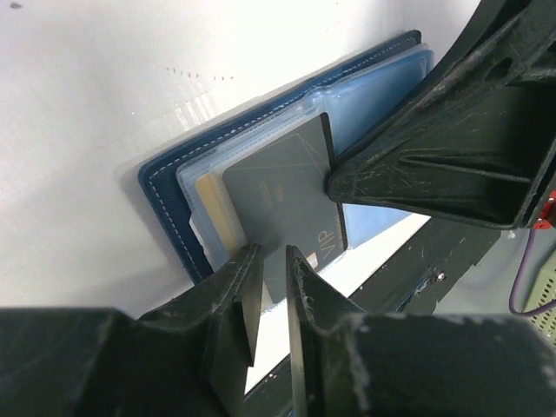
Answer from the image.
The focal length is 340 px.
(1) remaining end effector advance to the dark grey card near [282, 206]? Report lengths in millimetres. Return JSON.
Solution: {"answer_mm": 17}
